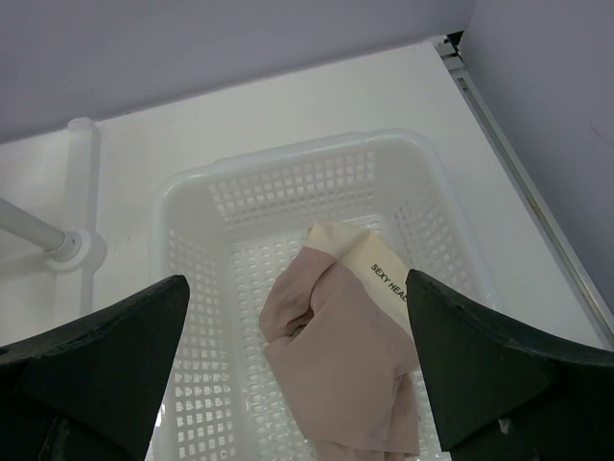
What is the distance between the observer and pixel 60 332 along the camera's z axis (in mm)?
90

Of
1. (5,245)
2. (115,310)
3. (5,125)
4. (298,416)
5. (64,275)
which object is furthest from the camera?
(5,125)

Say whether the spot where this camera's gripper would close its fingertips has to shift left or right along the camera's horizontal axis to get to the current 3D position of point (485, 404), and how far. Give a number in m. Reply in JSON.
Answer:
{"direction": "right", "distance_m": 0.044}

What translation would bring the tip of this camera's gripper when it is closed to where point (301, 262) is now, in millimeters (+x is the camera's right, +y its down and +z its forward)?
(-2, 8, 207)

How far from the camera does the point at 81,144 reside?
485 millimetres

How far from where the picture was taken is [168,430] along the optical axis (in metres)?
0.260

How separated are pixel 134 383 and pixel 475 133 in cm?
47.7

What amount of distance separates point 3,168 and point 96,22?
23.9 centimetres

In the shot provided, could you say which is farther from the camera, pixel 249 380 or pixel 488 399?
pixel 249 380

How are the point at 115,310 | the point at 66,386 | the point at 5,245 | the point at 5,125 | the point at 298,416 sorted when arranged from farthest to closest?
the point at 5,125 > the point at 5,245 > the point at 298,416 > the point at 115,310 > the point at 66,386

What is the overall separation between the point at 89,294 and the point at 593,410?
1.492 ft

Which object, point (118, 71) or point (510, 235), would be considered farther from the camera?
point (118, 71)

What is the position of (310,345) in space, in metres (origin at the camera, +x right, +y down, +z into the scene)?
(0.001, 0.094, 0.318)

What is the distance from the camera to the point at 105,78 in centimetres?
47.2

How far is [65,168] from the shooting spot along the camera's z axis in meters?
0.488

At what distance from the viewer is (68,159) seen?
0.476 meters

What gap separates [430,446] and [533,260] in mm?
218

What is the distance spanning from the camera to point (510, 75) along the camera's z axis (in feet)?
1.569

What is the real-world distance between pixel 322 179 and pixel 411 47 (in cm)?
29.7

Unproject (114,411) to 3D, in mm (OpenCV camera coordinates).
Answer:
(-48, 44, 93)

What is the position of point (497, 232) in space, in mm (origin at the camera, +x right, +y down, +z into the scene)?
(207, 0, 415)

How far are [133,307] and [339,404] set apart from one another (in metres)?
0.237

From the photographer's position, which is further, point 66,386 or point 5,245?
point 5,245

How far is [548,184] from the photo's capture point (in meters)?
0.458

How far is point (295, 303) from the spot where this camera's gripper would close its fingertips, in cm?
20.3

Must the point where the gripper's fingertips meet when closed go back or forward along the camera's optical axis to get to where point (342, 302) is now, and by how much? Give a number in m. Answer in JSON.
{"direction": "forward", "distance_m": 0.182}

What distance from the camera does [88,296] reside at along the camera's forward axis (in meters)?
0.407
